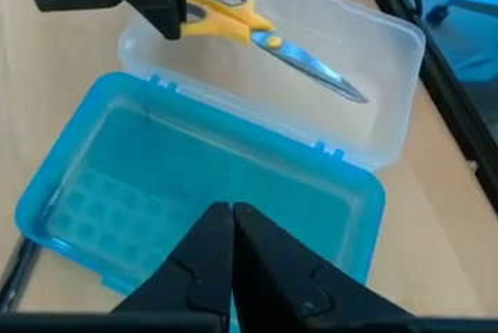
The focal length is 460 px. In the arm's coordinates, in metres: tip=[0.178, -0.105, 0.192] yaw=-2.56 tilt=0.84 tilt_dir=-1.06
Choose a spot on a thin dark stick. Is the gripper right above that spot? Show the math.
Thin dark stick: at (10, 277)
Going straight down, the gripper lands at: (183, 327)
Gap right in the image ≈ -0.113 m
Gap up in the image ≈ 0.030 m
Image right, in the arm's axes = (cos(yaw), sin(yaw)) = (cos(-2.56), sin(-2.56)) = (-0.836, -0.549)
Image up, in the arm's axes = (-sin(yaw), cos(yaw)) = (0.549, -0.836)
Move = gap right * image right + gap up * image up = -0.113 * (-0.836, -0.549) + 0.030 * (0.549, -0.836) = (0.111, 0.037) m
New position = tip + move = (0.178, -0.105) + (0.111, 0.037) = (0.289, -0.068) m
Length of the move = sqrt(0.111^2 + 0.037^2) = 0.117 m
Lined up (within 0.02 m)? 0.117 >= 0.02, so no
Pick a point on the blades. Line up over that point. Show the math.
Blades: at (319, 68)
Going straight down, the gripper lands at: (183, 327)
Gap right in the image ≈ 0.101 m
Gap up in the image ≈ 0.183 m
Image right, in the arm's axes = (cos(yaw), sin(yaw)) = (cos(-2.56), sin(-2.56)) = (-0.836, -0.549)
Image up, in the arm's axes = (-sin(yaw), cos(yaw)) = (0.549, -0.836)
Move = gap right * image right + gap up * image up = 0.101 * (-0.836, -0.549) + 0.183 * (0.549, -0.836) = (0.016, -0.208) m
New position = tip + move = (0.178, -0.105) + (0.016, -0.208) = (0.194, -0.313) m
Length of the move = sqrt(0.016^2 + (-0.208)^2) = 0.209 m
Lined up already (within 0.02 m)? 0.209 >= 0.02, so no
